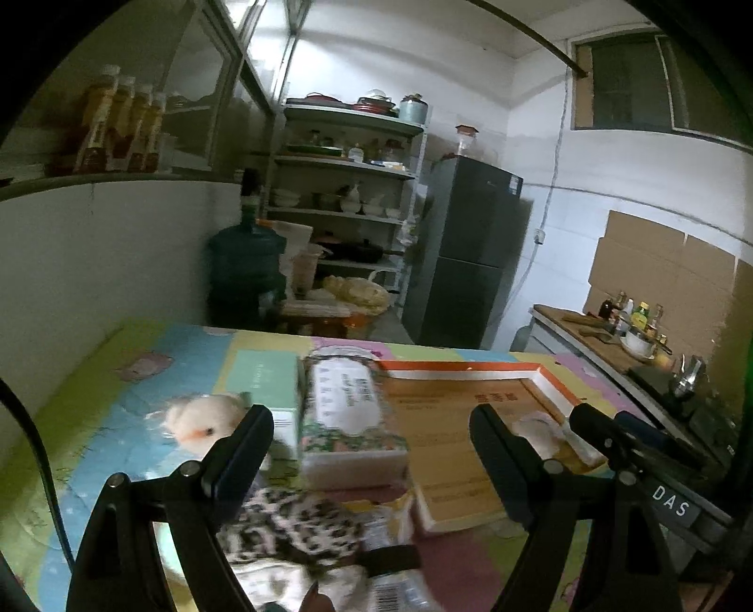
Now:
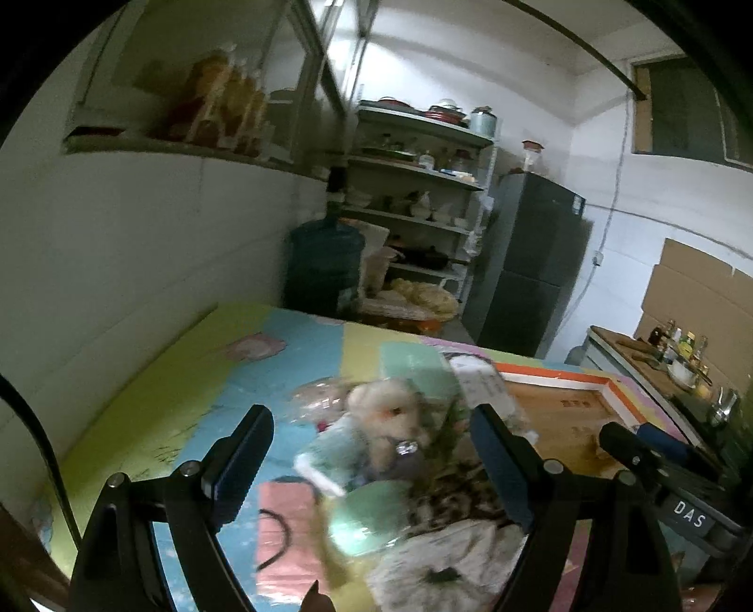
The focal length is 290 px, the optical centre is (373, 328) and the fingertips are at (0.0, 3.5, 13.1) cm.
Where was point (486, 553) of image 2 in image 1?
[303, 598]
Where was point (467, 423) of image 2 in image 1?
[310, 441]
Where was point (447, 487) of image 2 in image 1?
[252, 518]
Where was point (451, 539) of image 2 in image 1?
[248, 577]
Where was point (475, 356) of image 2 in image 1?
[349, 357]
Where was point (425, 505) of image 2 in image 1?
[235, 534]
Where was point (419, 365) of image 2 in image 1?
[268, 375]
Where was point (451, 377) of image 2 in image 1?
[306, 385]
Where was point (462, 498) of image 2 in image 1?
[264, 533]
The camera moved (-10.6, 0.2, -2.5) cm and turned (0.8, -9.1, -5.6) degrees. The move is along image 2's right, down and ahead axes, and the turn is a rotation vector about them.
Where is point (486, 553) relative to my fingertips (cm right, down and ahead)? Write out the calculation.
In image 1: (303, 598)
Lens distortion: too large to triangulate
Depth ≈ 12.8 cm
Right of the camera ≈ 7.0 cm
Down from the camera ≈ 13.9 cm
From the fingertips = (right, down, depth) − fingertips = (7.0, 13.9, 12.8) − (0.0, 3.5, 13.1) = (7.0, 10.4, -0.3) cm
Between the fingers? no
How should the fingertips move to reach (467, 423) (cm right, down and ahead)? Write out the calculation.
In image 1: (310, 441)
Lens distortion: too large to triangulate
Depth ≈ 23.5 cm
Right of the camera ≈ 8.2 cm
Down from the camera ≈ 8.3 cm
From the fingertips = (right, down, depth) − fingertips = (8.2, 8.3, 23.5) − (0.0, 3.5, 13.1) = (8.2, 4.8, 10.4) cm
Between the fingers? no
